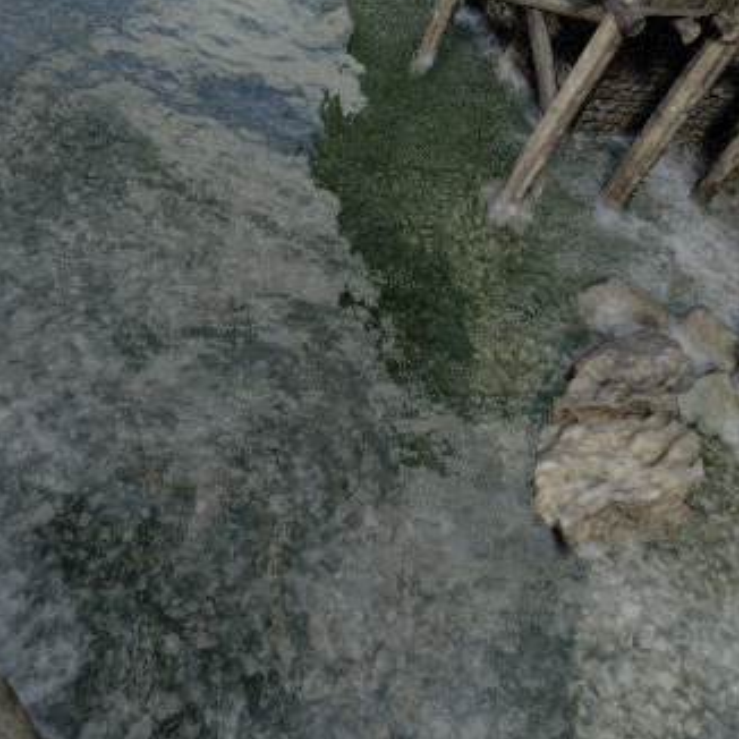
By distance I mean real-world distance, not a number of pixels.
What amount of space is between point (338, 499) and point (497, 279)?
502 centimetres

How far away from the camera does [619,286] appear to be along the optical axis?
12.0 metres

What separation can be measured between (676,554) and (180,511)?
257 inches

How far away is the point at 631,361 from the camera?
10.0m

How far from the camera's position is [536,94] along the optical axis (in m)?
15.2

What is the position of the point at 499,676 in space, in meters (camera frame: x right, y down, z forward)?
(1.50, 3.36, 8.78)

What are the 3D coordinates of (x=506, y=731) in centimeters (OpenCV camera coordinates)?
(151, 379, 849)

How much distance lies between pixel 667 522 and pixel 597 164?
337 inches

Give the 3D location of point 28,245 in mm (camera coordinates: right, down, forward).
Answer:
(-4757, -1805, 10332)

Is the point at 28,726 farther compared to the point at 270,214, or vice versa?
the point at 270,214

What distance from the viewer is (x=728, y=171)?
543 inches

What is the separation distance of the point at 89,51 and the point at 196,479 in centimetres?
878

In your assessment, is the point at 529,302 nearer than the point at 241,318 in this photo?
No

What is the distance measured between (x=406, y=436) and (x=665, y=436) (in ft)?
11.0

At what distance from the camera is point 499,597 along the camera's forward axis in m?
9.29

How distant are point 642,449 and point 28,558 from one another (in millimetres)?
6946

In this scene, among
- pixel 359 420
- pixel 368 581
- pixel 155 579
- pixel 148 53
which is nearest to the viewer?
pixel 155 579

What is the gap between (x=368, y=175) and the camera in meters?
13.2

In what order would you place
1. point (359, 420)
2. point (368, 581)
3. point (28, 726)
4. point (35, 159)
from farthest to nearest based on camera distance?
point (35, 159)
point (359, 420)
point (368, 581)
point (28, 726)

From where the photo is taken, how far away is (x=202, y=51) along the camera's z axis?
1414cm

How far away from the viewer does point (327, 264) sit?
1172 cm

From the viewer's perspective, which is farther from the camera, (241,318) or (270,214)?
(270,214)

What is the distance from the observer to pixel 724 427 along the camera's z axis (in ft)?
36.7
